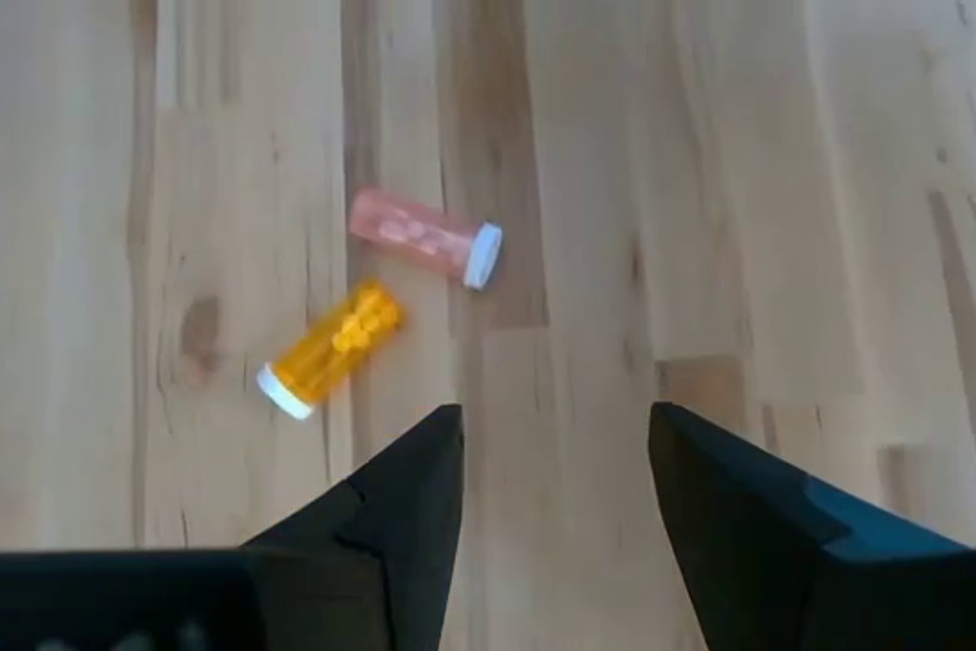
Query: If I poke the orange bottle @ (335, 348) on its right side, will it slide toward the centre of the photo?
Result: no
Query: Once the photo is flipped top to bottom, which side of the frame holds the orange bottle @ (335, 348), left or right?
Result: left
